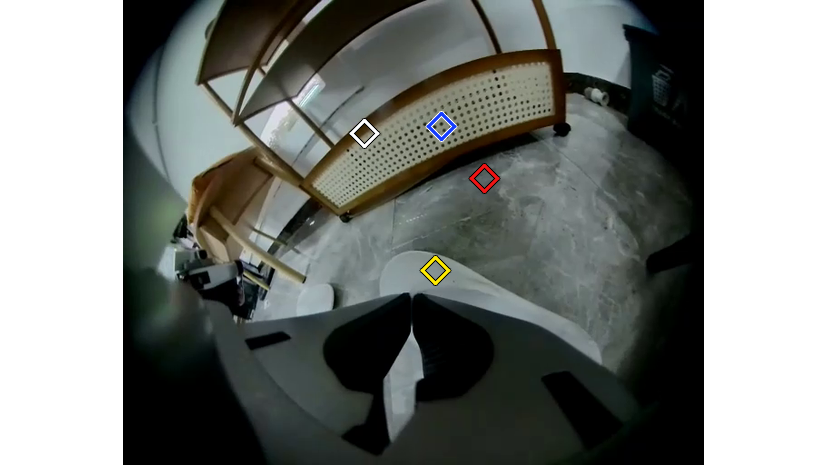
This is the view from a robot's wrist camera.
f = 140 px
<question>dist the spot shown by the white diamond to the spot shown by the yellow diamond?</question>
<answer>about 271mm</answer>
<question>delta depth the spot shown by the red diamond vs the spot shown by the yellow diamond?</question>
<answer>about 58mm</answer>
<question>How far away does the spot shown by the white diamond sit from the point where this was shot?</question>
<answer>about 220mm</answer>
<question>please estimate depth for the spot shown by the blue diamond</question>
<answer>about 212mm</answer>
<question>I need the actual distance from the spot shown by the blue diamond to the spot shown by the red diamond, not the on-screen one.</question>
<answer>about 130mm</answer>
